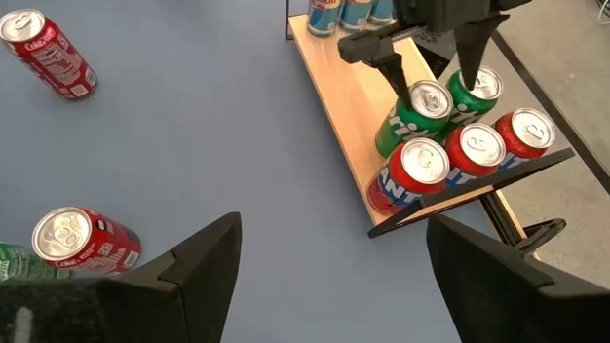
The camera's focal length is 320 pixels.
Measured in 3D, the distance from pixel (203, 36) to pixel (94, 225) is 41.1 cm.
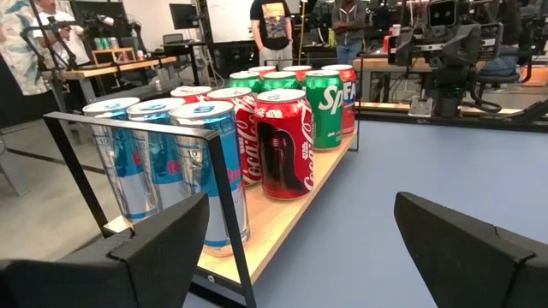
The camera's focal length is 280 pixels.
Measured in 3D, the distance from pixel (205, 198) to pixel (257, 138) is 22.2 cm.
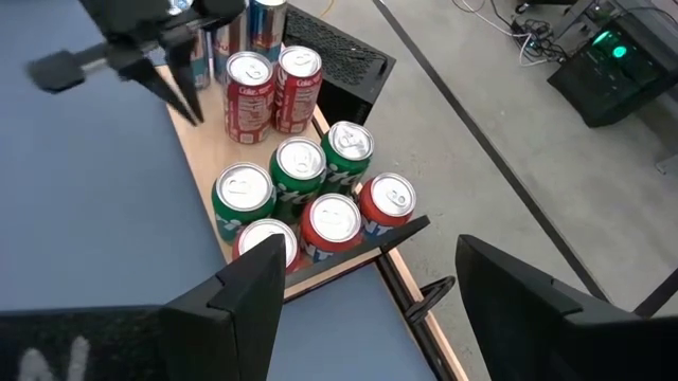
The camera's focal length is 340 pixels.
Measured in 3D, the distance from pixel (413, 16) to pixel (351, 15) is 46.8 cm.
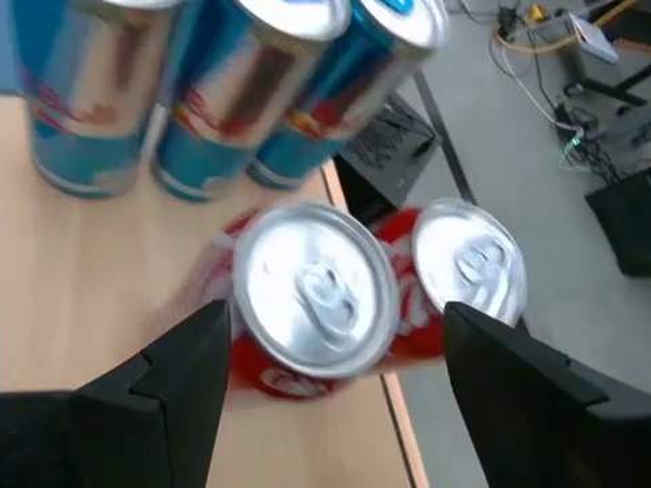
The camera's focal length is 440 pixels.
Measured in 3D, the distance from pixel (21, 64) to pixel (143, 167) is 9.5 cm.
